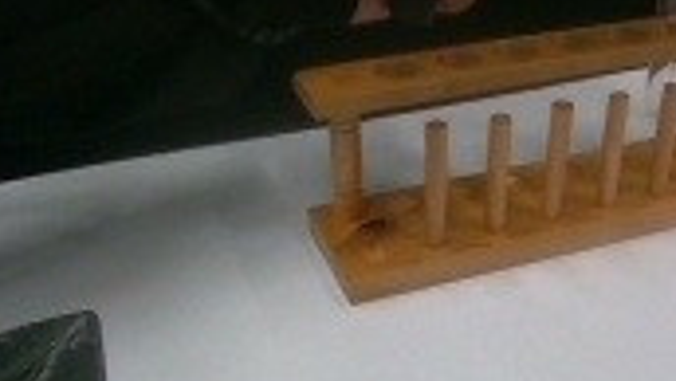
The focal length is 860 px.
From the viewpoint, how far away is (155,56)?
1.226ft

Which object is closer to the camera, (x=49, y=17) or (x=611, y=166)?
(x=49, y=17)

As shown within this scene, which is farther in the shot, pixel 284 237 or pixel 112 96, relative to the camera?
pixel 284 237

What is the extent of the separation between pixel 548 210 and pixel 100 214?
0.767ft

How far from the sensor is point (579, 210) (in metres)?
0.410

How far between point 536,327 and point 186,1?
19.9 cm

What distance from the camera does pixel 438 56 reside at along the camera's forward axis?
0.405 metres

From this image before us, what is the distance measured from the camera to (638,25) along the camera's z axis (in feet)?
1.395

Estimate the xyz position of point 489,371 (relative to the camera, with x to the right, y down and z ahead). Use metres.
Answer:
(0.061, 0.073, 0.334)

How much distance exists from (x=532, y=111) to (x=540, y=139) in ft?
0.145

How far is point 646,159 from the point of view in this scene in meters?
0.450

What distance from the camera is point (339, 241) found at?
0.400 metres

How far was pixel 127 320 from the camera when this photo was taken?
1.261ft

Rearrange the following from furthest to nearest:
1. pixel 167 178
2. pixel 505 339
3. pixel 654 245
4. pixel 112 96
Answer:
pixel 167 178
pixel 654 245
pixel 112 96
pixel 505 339

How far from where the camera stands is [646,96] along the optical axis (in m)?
0.565

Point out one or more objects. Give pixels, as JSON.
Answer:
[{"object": "rack", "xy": [532, 151]}]

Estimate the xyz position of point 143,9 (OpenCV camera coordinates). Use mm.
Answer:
(-76, -71, 366)

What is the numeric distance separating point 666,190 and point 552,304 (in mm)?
99
